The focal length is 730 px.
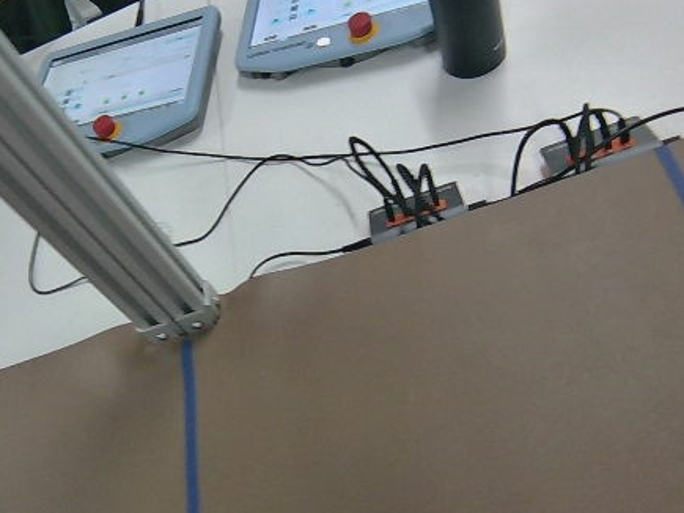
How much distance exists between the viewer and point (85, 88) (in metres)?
0.879

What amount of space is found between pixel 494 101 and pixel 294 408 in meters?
0.417

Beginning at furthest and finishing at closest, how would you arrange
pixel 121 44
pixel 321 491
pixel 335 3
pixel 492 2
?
pixel 121 44, pixel 335 3, pixel 492 2, pixel 321 491

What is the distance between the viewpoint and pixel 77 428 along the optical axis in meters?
0.528

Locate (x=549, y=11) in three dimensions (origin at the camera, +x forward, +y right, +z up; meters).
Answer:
(0.824, 0.225, 0.266)

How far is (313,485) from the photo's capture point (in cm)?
47.5

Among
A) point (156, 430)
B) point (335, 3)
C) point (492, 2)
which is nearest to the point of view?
point (156, 430)

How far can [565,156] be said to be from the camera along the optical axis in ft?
2.242

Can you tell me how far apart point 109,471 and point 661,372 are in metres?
0.380

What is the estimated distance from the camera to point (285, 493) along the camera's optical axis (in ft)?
1.559

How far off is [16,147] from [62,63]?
1.935 feet

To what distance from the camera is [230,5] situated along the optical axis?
0.907 metres

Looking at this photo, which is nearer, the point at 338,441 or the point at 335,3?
the point at 338,441

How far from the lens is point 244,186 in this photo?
77.1 centimetres

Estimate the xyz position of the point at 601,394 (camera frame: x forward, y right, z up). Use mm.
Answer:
(475, 166, -89)

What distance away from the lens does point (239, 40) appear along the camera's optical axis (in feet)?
2.825

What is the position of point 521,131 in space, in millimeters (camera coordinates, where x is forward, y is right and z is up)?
(735, 175, 122)

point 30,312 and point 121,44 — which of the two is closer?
point 30,312

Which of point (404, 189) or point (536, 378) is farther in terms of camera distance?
point (404, 189)

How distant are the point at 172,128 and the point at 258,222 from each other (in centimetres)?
16.9

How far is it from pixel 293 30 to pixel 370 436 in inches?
20.95

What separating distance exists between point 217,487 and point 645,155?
39.9 cm

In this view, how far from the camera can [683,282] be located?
19.98 inches
